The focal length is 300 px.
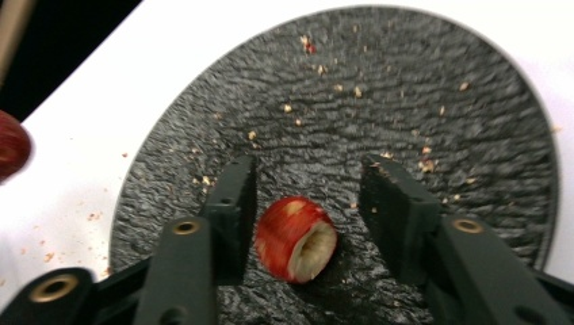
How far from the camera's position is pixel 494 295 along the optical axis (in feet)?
0.16

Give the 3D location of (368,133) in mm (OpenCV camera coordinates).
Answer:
(39, -14, 139)

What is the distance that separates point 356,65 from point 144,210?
0.478 ft

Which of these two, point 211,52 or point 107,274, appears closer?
point 107,274

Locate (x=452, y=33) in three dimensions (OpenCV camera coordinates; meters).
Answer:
(0.077, -0.059, 0.134)

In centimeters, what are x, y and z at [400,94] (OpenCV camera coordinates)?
(5.4, -3.3, 14.0)

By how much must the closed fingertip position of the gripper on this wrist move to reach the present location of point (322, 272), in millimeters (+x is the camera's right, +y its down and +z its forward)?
(5, 36, 2)

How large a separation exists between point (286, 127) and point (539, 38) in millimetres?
129

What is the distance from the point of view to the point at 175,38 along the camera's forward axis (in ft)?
1.06

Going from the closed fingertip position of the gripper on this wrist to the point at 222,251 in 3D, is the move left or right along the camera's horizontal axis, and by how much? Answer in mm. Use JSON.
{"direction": "left", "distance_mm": 24}

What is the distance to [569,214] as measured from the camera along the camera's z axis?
0.10m

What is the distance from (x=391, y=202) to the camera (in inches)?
3.04

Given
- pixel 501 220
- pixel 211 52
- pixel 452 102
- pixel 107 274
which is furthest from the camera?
pixel 211 52

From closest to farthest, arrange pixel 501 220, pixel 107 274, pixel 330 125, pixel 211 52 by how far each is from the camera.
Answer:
pixel 501 220 → pixel 330 125 → pixel 107 274 → pixel 211 52

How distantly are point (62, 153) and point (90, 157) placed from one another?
5.7 cm

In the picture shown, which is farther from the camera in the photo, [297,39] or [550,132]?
[297,39]

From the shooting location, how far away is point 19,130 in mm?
106

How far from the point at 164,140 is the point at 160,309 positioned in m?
0.17

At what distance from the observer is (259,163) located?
0.531 feet

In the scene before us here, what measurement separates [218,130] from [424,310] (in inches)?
5.82

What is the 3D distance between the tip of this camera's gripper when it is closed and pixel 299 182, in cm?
3.2

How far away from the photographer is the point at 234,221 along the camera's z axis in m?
0.07

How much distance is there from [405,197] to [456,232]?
0.01 m

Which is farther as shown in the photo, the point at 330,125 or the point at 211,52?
the point at 211,52

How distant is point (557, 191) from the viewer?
0.09 meters

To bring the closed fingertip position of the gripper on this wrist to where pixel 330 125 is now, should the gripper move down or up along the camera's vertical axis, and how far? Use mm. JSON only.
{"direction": "up", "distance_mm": 26}

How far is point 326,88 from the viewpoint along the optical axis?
0.543 ft
